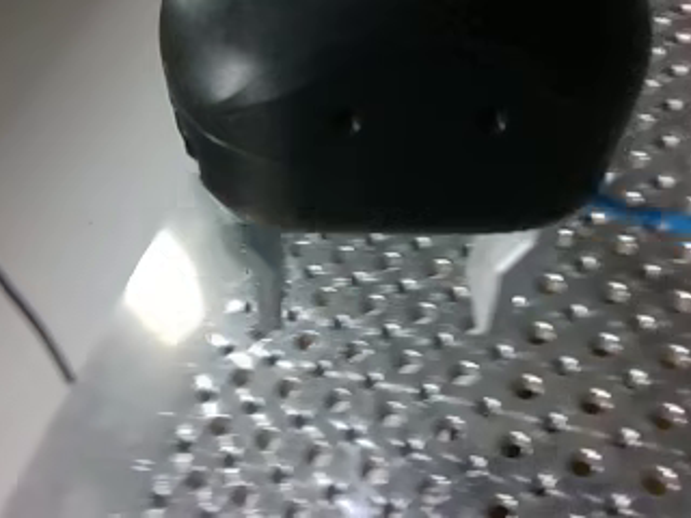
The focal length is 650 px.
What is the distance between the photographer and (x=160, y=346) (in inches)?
10.38

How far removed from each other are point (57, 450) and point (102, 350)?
0.140 feet

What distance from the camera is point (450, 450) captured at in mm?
208

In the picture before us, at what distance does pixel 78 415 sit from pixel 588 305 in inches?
7.67

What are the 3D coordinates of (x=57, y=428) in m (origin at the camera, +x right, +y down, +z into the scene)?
(-0.114, 0.067, 0.257)

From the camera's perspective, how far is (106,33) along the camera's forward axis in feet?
6.134

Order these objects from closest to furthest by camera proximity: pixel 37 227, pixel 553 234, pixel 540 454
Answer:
pixel 540 454 → pixel 553 234 → pixel 37 227

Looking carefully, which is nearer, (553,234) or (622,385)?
(622,385)

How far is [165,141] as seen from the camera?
4.973 ft

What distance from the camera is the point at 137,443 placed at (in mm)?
242

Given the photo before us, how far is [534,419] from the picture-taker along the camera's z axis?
20.6 cm

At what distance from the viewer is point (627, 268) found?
0.741 feet

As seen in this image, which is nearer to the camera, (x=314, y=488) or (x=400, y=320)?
(x=314, y=488)

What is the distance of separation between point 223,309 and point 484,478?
12.2 cm

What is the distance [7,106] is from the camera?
178.7 centimetres

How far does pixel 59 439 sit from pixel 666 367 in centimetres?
21.8

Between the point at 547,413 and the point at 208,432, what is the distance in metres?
0.118

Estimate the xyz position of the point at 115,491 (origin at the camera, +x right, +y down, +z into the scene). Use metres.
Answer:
(-0.082, 0.083, 0.233)

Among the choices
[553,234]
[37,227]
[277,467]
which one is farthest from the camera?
[37,227]

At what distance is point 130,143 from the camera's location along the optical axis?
60.76 inches

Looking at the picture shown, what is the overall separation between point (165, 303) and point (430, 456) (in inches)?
5.17

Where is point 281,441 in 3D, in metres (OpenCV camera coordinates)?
(-0.022, 0.063, 0.227)

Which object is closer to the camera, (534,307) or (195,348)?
(534,307)
